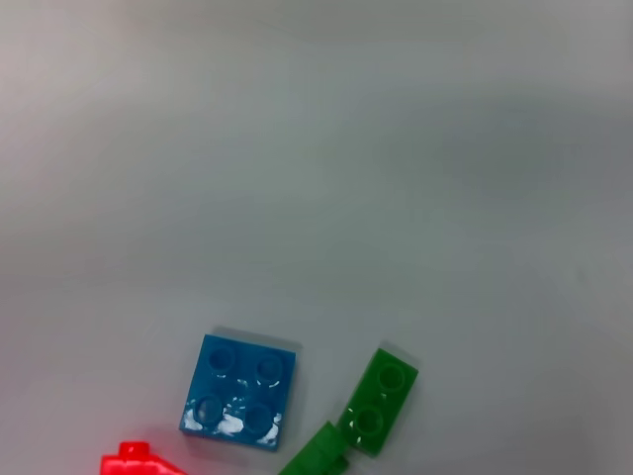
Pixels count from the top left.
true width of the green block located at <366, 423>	1.5 cm
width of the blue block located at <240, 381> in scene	3.1 cm
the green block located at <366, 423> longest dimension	3.2 cm
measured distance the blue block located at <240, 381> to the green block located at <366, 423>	4.2 cm
